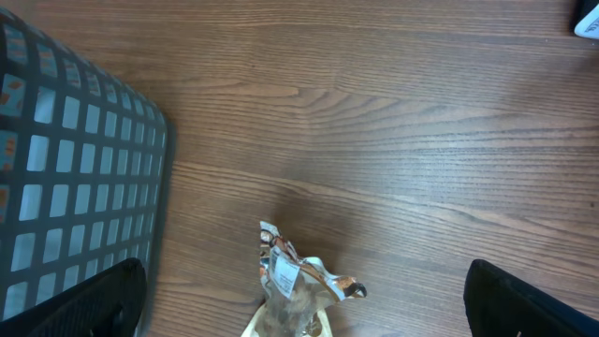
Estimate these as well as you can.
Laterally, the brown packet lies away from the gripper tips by 0.2 centimeters to the right.
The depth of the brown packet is 30.4 centimeters.
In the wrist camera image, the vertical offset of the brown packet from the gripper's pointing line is 16.8 centimeters down.
